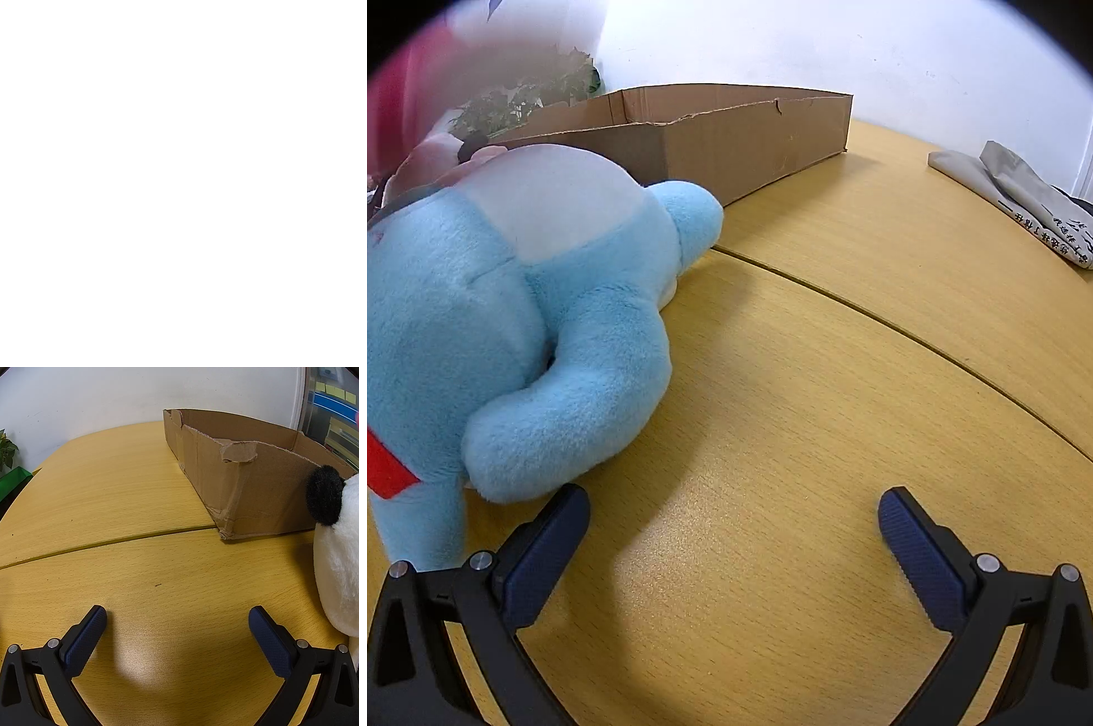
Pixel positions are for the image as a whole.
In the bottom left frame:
> The surface at (312, 620) or the surface at (231, 419), which one's closer?
surface at (312, 620)
> Judge whether the cardboard box near (238, 477) lies more than 7.3 in away from the camera.
No
> Determine the additional camera distance of the surface at (63, 486) over the surface at (190, 507). (Unit: inches)
2.0
> need distance the cardboard box near (238, 477) to the surface at (312, 620)
(Unit: inches)
5.2
